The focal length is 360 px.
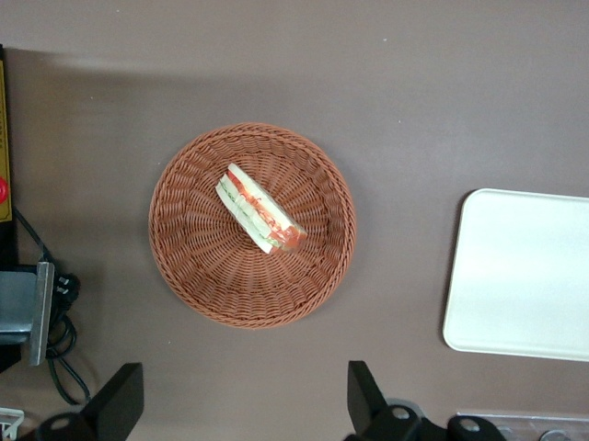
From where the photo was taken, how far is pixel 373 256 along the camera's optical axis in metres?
0.569

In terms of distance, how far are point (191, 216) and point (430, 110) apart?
0.396 m

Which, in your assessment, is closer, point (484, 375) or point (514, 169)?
point (514, 169)

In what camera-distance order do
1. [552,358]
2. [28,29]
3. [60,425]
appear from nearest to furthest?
[60,425]
[28,29]
[552,358]

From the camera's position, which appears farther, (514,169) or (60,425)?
(514,169)

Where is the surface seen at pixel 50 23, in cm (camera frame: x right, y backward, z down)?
(-36.1, -52.0, -29.5)

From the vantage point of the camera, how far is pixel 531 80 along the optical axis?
1.751 feet

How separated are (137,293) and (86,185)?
188 millimetres

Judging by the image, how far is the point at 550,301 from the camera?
57.8 cm

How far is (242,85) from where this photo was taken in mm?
532

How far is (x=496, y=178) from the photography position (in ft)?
1.815

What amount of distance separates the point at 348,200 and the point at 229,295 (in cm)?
23.5

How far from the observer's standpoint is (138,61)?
0.526 metres

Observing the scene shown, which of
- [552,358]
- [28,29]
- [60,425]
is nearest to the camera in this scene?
[60,425]

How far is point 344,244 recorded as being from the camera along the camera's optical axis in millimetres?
506

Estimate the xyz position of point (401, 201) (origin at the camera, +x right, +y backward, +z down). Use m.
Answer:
(0.163, -0.558, -0.037)

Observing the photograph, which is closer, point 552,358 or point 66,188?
point 66,188

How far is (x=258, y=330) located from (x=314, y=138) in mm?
320

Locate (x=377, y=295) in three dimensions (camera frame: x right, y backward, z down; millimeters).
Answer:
(130, -577, 114)

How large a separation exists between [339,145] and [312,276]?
20.4cm

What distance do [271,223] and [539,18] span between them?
19.64 inches

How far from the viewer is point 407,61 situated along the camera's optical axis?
52.9cm

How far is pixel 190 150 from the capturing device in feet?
1.592
